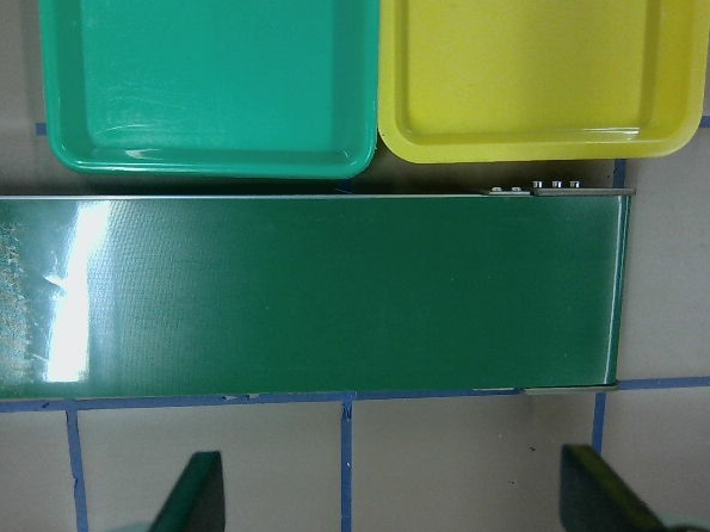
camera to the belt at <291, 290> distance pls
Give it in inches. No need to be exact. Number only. 16
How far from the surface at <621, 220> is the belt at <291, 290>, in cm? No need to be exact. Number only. 25
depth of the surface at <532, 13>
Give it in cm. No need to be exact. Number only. 45
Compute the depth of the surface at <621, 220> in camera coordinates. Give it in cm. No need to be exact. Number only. 42
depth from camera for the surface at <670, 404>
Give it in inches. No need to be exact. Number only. 21
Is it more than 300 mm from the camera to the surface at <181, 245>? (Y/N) Y.
